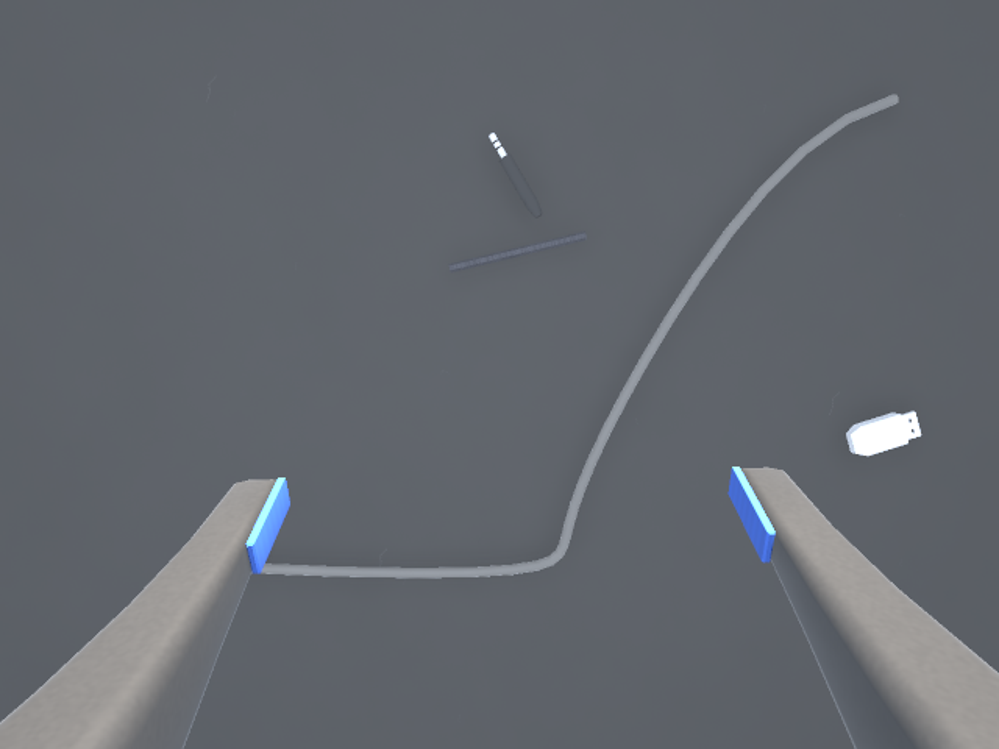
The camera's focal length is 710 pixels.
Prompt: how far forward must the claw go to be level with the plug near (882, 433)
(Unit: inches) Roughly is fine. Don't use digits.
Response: ten inches

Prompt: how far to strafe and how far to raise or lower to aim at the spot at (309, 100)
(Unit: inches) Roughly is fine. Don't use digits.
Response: four inches left and one inch up

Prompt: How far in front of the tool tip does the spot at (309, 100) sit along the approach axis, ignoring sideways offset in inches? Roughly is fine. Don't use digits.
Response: twelve inches

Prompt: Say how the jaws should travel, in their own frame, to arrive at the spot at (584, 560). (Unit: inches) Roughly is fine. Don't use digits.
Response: two inches right, eight inches down and nine inches forward

